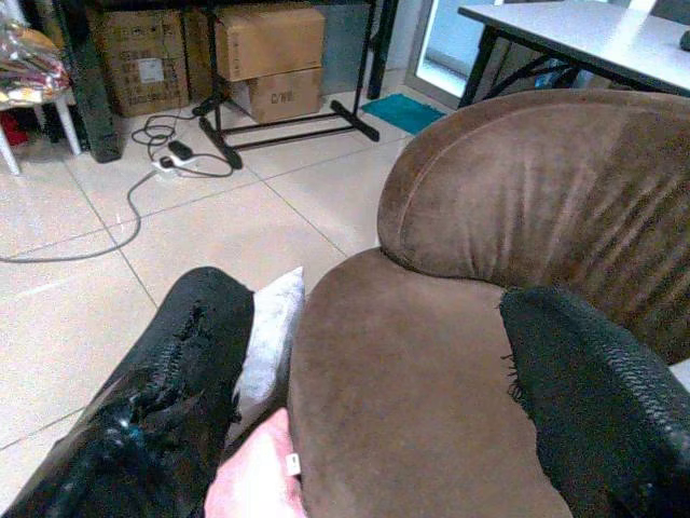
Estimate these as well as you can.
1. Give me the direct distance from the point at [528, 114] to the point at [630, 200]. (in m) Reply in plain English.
In the real scene, the point at [528, 114] and the point at [630, 200] are separated by 0.200 m, point to point.
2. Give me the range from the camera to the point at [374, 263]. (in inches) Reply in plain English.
The point at [374, 263] appears at a camera distance of 31.6 in.
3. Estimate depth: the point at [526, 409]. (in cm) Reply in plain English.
The camera sees the point at [526, 409] at a depth of 9.5 cm.
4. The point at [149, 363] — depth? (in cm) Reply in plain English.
Looking through the camera, the point at [149, 363] is about 6.6 cm away.
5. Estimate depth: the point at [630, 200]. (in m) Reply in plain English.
In camera coordinates, the point at [630, 200] has a depth of 0.659 m.
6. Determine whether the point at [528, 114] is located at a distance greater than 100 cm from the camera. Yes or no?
no
